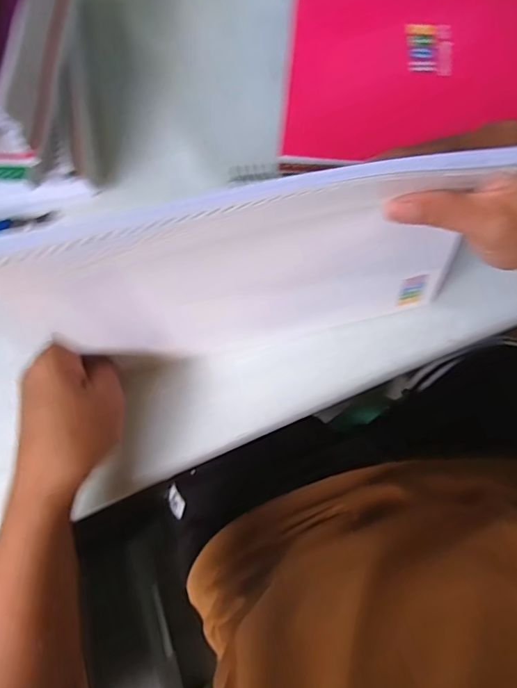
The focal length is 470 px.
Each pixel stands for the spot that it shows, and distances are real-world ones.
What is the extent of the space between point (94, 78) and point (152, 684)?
0.971 metres

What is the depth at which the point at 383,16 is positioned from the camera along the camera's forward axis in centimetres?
33.1

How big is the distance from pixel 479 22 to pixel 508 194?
0.666 feet

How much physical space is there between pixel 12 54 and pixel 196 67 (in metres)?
0.171

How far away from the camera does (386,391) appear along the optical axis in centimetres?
58.8

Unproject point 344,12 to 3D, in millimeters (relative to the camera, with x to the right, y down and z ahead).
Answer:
(66, -252, 336)

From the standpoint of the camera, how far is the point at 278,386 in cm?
38.1

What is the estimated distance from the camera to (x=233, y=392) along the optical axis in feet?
1.244

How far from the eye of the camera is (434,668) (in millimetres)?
222

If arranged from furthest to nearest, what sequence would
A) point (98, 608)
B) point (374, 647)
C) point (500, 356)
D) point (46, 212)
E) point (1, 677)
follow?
1. point (98, 608)
2. point (500, 356)
3. point (46, 212)
4. point (1, 677)
5. point (374, 647)

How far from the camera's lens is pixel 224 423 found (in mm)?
374

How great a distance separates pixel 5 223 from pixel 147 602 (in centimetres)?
78.6

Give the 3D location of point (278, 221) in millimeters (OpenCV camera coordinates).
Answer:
(18, -100, 372)

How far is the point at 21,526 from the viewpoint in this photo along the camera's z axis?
28.3 cm

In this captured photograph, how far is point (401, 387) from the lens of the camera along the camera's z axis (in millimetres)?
590

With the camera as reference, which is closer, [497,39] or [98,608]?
[497,39]

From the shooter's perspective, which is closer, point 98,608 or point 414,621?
point 414,621

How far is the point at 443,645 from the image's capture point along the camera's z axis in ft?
0.757

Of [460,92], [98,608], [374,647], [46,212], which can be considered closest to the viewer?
[374,647]

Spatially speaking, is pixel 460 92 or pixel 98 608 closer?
pixel 460 92

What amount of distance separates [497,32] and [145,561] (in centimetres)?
98.3

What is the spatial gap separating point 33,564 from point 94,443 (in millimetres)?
69

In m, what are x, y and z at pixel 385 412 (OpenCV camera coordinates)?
(0.160, 0.083, 0.584)
